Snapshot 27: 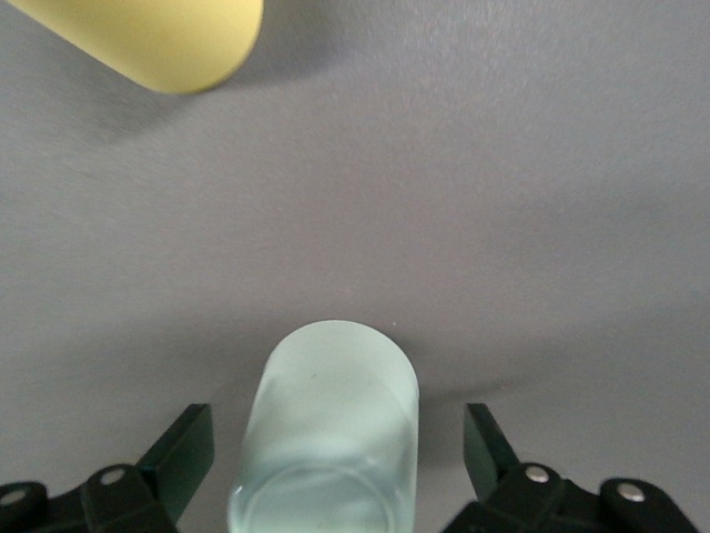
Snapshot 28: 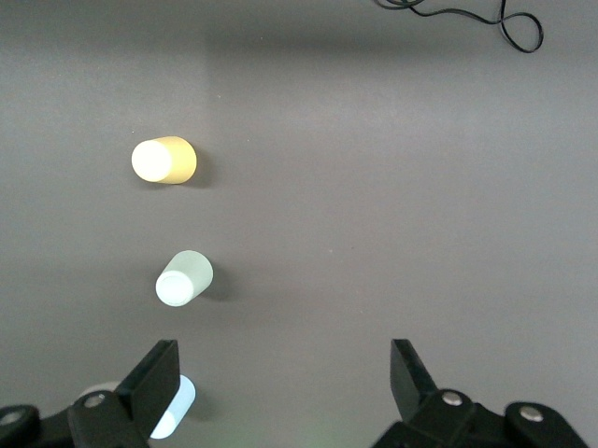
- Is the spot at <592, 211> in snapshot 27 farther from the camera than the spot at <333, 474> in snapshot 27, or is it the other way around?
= spot at <592, 211> in snapshot 27
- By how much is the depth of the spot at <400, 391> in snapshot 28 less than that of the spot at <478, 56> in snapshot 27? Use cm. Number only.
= 4.3
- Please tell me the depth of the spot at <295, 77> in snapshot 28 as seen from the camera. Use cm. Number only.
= 55.9
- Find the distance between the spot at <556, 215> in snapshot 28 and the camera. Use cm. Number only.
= 60.5
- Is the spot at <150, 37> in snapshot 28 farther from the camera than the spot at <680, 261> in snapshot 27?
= yes
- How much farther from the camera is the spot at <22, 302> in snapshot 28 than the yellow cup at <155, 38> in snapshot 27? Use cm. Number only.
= 48.5
